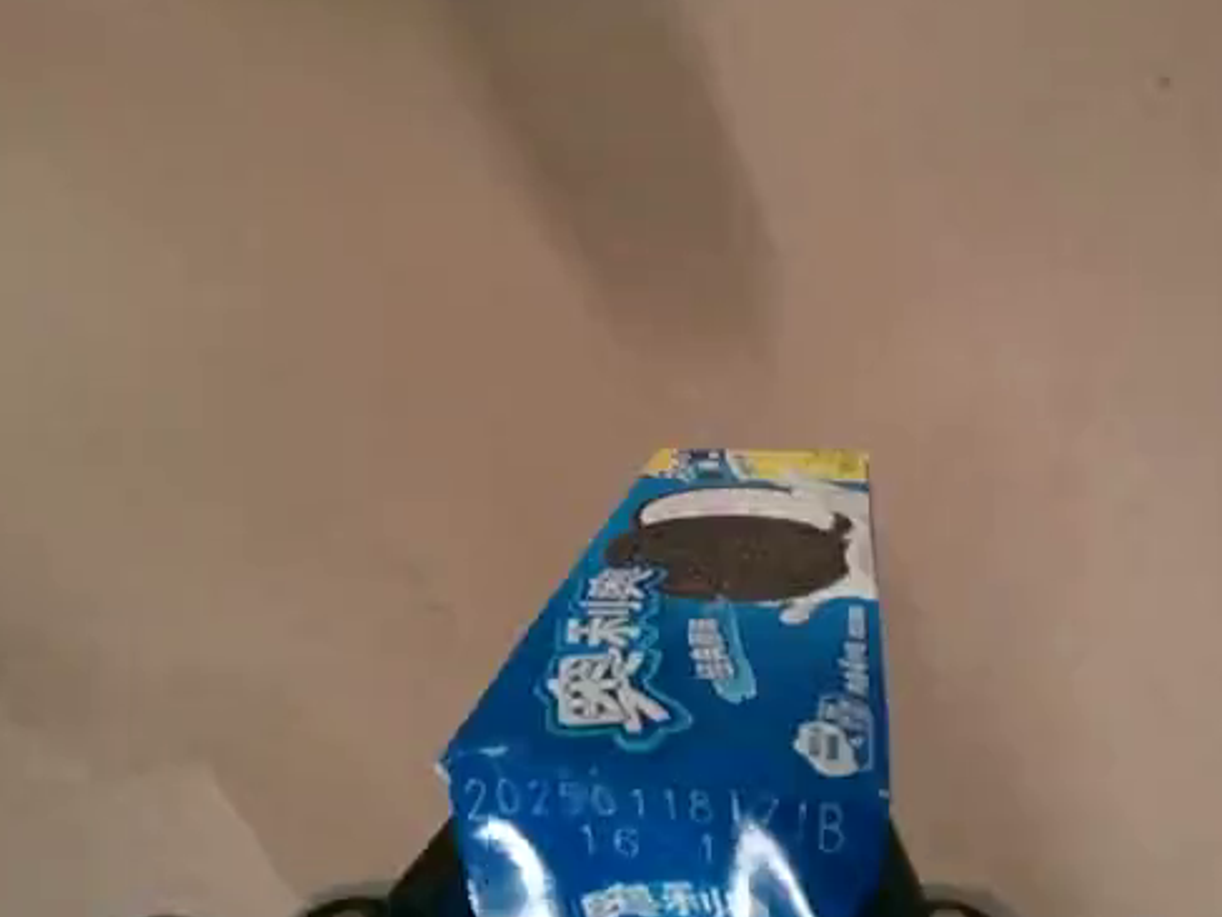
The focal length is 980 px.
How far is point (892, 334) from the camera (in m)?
0.411
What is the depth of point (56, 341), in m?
0.465
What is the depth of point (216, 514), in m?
0.489
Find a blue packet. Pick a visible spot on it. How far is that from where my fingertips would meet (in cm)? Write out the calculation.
Where the fingertips would meet: at (681, 828), depth ≈ 15.6 cm
Blue packet: at (669, 762), depth ≈ 11.7 cm
Forward = object depth - fingertip depth = 11.7 - 15.6 = -3.9 cm
Right of the fingertips ≈ 0.1 cm
Down from the fingertips ≈ -2.1 cm
Straight-line distance = sqrt(forward^2 + right^2 + down^2) = sqrt((-3.9)^2 + 0.1^2 + (-2.1)^2) = 4.4 cm
